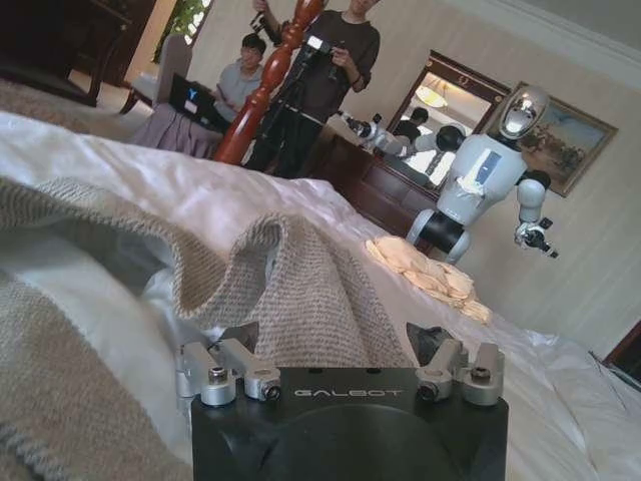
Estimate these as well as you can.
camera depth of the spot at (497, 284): 331cm.
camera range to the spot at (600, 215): 303cm.
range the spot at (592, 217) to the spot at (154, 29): 509cm.
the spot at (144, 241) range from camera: 38cm.
